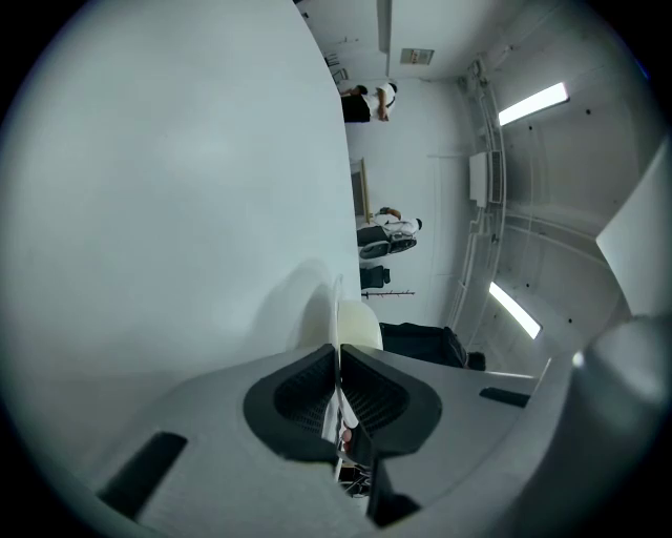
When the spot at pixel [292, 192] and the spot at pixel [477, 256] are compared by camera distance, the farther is the spot at pixel [477, 256].
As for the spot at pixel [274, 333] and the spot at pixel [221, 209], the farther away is the spot at pixel [274, 333].
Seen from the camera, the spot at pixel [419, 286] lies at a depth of 3.35 meters.
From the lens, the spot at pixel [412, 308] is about 3.59 meters away.
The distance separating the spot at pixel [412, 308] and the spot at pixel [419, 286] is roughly 0.62 meters.
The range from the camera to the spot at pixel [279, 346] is 0.11 meters.
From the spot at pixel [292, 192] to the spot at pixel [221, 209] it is 0.08 meters.
